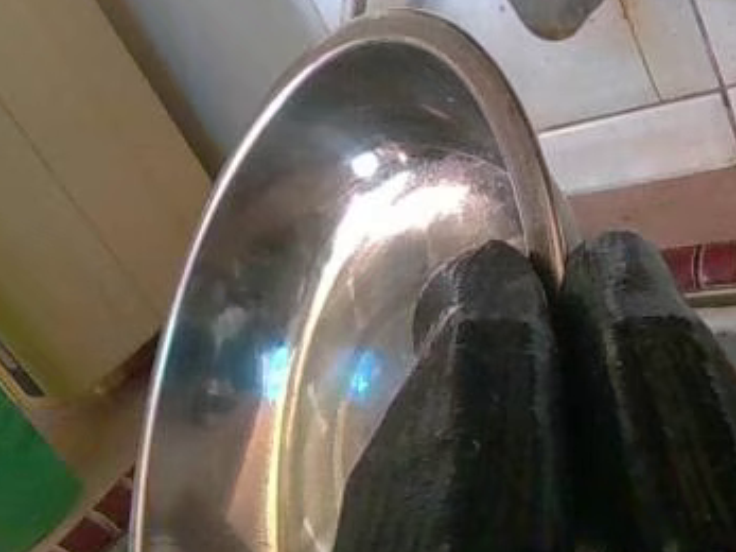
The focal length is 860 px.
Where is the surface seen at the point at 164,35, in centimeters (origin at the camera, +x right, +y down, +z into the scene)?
(-11.9, -14.2, 51.3)

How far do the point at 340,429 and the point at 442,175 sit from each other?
0.227 ft

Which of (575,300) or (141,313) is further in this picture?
(141,313)

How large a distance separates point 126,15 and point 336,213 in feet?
1.205

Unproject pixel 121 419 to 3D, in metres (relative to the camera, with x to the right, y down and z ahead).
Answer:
(-0.122, 0.071, 0.449)

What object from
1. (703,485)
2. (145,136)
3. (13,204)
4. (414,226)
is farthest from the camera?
(145,136)

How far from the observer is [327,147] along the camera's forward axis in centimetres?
19.7

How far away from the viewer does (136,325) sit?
0.471 metres

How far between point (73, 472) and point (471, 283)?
0.367 m

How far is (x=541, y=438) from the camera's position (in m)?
0.066

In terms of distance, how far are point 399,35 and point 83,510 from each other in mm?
316

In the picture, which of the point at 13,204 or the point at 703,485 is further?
the point at 13,204

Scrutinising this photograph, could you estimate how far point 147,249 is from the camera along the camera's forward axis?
484 millimetres

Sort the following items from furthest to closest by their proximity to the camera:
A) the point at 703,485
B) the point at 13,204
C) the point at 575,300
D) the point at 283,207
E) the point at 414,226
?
the point at 13,204 > the point at 283,207 > the point at 414,226 > the point at 575,300 > the point at 703,485

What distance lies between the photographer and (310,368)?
218 mm

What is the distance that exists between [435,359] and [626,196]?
0.338m

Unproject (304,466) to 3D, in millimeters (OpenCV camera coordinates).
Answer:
(-15, 46, 215)

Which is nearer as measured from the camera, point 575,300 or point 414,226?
point 575,300

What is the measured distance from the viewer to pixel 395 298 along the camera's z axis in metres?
0.192

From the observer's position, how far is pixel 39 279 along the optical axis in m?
0.436

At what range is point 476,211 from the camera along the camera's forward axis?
0.162m

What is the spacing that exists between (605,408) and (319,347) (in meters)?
0.151

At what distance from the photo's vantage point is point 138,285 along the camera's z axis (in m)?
0.476
